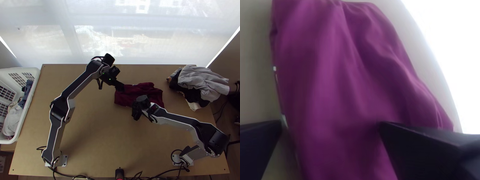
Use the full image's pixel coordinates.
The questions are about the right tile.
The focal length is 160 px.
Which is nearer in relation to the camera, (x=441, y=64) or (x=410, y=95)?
(x=410, y=95)

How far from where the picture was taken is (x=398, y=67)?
133 millimetres

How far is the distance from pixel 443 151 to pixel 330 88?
0.236ft

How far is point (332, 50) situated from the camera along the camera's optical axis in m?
0.10

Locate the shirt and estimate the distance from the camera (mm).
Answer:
[340,80], 104 mm

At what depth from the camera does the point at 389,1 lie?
0.920 feet

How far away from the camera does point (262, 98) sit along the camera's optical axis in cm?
10.0

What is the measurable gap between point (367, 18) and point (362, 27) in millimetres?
16

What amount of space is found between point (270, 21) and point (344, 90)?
0.09 metres

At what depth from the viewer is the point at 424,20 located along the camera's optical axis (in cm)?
36.7

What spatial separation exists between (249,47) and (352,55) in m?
0.08

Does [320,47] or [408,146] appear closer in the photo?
[408,146]

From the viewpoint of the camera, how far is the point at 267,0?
0.12 metres

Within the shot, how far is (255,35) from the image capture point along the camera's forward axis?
0.347ft

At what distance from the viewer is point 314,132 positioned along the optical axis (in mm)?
84

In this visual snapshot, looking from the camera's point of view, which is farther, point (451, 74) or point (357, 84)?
point (451, 74)

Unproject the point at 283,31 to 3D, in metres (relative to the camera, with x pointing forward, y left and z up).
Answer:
(0.093, 0.050, 0.040)

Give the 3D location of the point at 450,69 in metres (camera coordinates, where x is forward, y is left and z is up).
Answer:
(0.396, -0.257, 0.052)
